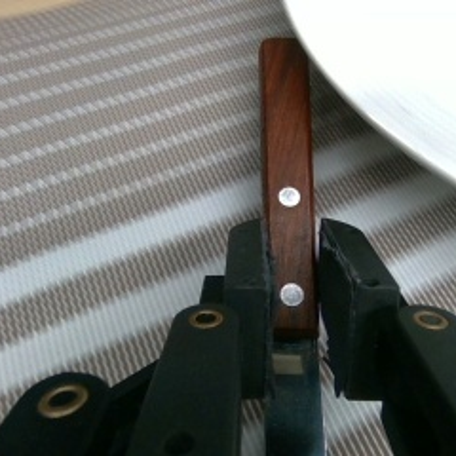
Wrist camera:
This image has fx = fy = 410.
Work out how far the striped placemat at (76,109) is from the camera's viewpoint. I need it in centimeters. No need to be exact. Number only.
15
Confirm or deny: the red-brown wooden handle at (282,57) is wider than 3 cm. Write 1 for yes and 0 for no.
0
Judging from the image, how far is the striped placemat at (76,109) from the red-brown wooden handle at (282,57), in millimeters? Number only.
79
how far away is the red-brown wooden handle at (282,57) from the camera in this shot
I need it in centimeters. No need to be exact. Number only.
11
